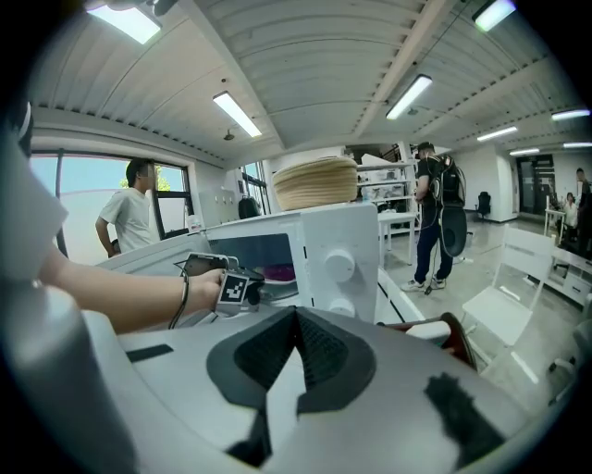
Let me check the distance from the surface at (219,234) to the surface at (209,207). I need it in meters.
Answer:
roughly 2.993 meters
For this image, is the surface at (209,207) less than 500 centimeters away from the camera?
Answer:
yes
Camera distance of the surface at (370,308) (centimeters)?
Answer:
I'd say 16.9 centimeters.
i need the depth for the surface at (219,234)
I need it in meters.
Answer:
Estimated at 0.338 meters.
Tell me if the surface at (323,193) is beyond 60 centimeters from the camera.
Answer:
no
